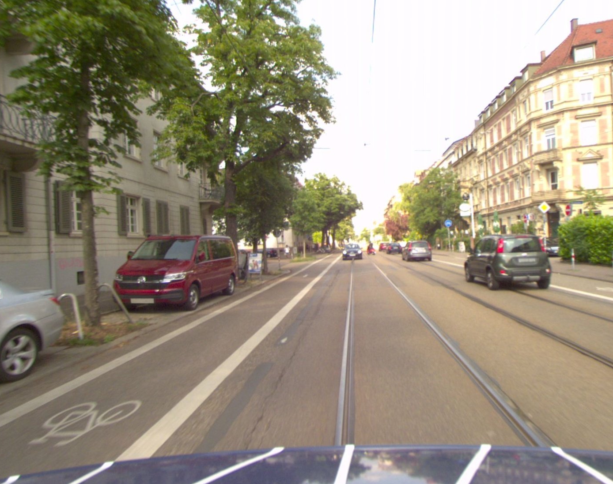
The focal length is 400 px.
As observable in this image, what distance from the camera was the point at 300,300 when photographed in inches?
478

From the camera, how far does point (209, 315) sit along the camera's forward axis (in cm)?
1070

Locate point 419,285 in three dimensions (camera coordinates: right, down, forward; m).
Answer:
(4.19, 1.57, 14.13)

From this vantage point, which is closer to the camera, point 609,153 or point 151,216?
point 151,216

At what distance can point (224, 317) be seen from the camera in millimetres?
10150

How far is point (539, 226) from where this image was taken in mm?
34112

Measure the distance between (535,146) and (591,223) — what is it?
775 inches

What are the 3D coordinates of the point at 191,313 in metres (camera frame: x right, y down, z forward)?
(-2.78, 1.80, 10.46)

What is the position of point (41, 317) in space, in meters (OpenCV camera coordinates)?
(-3.56, 1.05, 5.98)

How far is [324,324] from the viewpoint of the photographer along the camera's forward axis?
8223mm

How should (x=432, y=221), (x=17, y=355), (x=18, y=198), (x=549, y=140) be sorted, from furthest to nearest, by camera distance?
(x=432, y=221)
(x=549, y=140)
(x=18, y=198)
(x=17, y=355)

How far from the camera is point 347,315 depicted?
936 centimetres

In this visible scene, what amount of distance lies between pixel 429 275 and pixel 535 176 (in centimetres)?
2408

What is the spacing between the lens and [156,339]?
27.0ft

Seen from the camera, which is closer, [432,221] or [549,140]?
[549,140]

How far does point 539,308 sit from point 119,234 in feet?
48.6

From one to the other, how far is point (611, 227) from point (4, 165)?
21.3m

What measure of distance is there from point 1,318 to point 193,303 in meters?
5.34

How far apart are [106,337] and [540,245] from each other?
420 inches

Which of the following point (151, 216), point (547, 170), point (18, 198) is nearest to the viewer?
point (18, 198)

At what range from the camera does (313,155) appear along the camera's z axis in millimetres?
19423

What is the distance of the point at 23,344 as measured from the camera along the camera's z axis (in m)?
5.68
